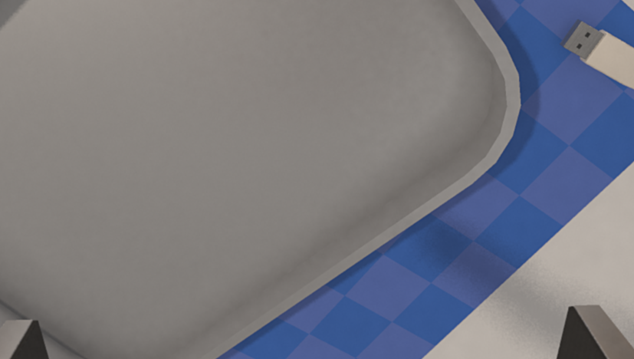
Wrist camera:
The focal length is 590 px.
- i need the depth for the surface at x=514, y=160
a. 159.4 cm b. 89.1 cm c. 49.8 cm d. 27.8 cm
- d
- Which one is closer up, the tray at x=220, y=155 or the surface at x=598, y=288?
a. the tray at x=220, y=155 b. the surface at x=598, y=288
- a
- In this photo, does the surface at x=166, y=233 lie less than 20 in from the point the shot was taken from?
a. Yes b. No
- a
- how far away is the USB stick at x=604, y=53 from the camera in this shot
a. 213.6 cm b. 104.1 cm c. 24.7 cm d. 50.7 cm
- c
